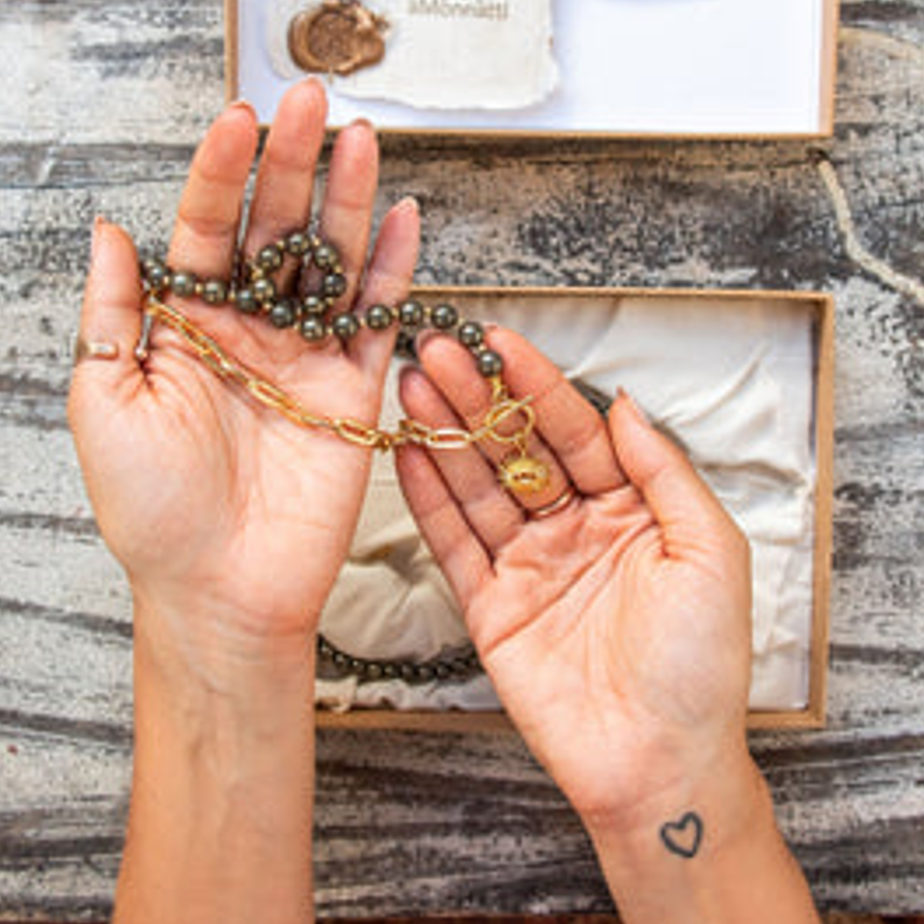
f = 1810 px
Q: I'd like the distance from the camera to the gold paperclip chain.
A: 58.2 cm
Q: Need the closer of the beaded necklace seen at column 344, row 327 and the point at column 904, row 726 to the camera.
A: the beaded necklace seen at column 344, row 327
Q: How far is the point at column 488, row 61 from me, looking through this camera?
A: 66.1 cm
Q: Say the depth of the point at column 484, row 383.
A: 60.3 cm
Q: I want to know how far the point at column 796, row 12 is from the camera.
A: 66.8 cm
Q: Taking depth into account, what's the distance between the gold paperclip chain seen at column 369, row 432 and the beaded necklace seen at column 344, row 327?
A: 3.5 cm
